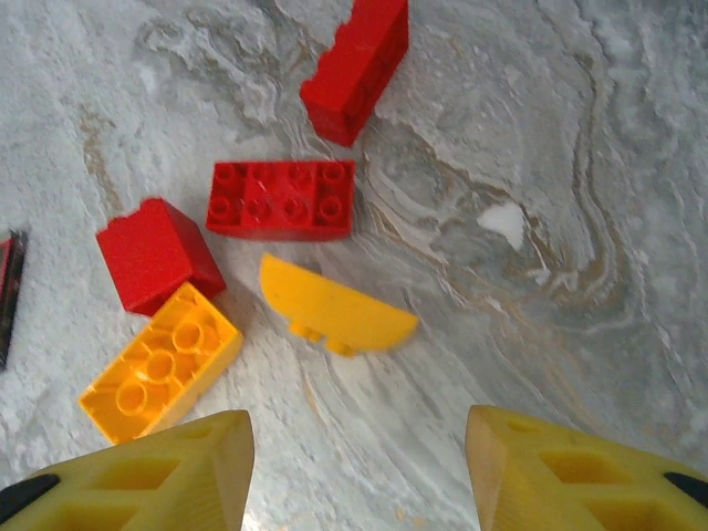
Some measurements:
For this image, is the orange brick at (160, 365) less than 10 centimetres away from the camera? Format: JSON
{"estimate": false}
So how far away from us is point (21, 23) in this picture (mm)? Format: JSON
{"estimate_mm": 254}
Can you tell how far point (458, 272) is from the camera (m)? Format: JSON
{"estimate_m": 0.187}
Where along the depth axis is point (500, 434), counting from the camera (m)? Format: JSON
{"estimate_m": 0.076}
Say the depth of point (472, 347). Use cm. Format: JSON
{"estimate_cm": 17.9}
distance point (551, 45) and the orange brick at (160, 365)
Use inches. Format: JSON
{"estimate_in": 9.1}
